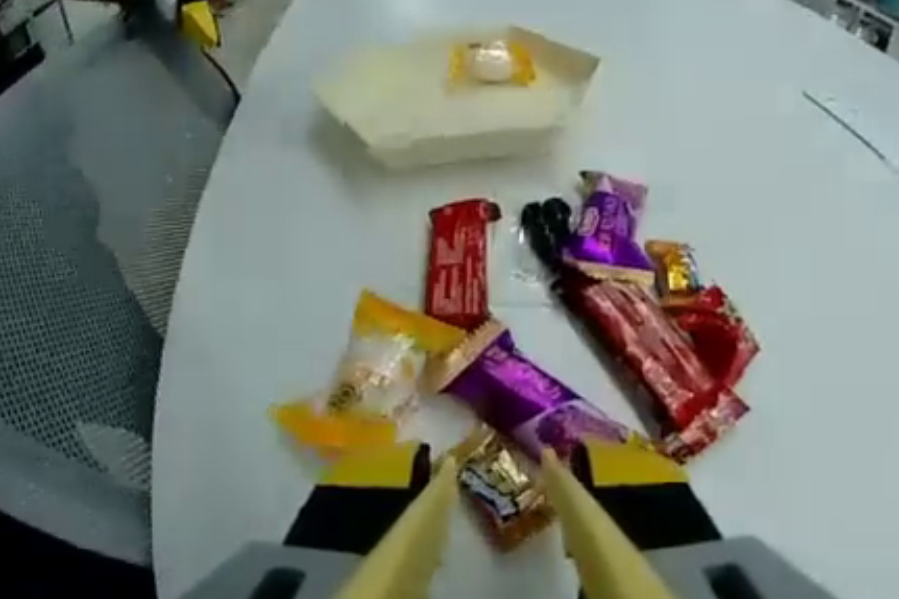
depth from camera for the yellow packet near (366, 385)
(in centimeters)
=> 14.9 centimeters
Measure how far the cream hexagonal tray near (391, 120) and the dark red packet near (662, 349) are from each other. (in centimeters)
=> 24.8 centimeters
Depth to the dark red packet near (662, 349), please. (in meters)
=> 0.166 meters
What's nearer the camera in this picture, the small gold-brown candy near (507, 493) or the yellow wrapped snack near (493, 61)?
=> the small gold-brown candy
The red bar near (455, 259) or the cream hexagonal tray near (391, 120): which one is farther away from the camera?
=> the cream hexagonal tray
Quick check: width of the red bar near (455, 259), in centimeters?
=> 2.9 centimeters
